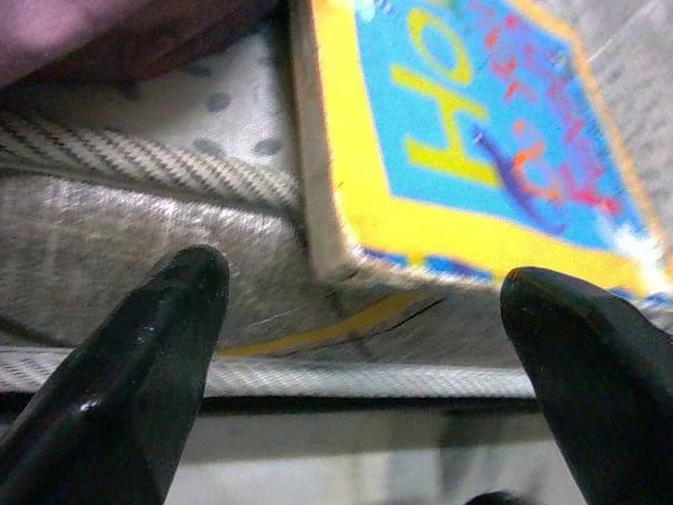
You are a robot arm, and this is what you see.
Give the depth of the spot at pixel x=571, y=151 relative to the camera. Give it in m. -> 0.183 m
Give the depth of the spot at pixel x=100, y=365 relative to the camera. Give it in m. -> 0.061 m
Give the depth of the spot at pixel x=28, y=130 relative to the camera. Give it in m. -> 0.090 m
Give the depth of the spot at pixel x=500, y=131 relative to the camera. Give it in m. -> 0.154 m
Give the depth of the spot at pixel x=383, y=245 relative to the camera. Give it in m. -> 0.102 m
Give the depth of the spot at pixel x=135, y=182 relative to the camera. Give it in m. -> 0.100 m
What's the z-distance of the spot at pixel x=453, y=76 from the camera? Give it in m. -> 0.151 m
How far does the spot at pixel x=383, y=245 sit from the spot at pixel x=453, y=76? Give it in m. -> 0.083 m
